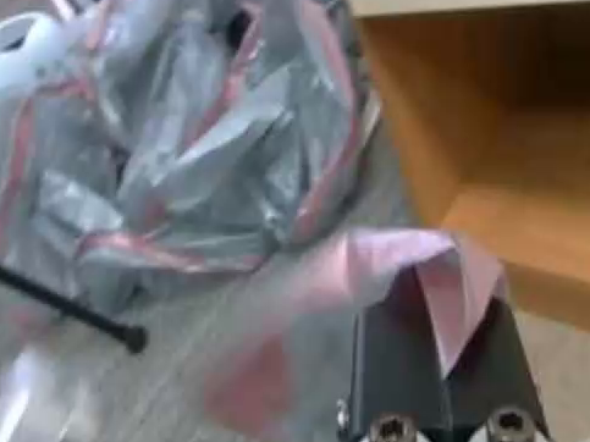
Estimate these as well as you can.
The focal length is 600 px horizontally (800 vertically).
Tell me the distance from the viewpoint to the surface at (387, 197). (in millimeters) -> I'd estimate 831 mm.
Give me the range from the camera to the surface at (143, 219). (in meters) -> I'd estimate 0.875 m.
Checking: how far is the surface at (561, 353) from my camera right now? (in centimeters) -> Around 55.1 cm.
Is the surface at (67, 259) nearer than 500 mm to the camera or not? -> no
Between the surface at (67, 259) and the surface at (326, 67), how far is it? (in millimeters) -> About 459 mm.
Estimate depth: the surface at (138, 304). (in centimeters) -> 92.6 cm, roughly.
